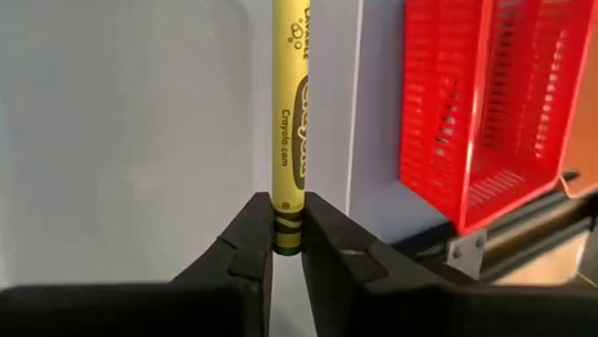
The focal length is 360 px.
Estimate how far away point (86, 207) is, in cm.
15.6
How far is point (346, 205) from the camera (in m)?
0.236
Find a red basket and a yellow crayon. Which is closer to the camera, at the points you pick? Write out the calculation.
Red basket: at (498, 20), depth ≈ 25.5 cm
Yellow crayon: at (290, 200), depth ≈ 9.0 cm
Compare the depths: 9.0 < 25.5
Closer: yellow crayon
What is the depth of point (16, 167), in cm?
14.1
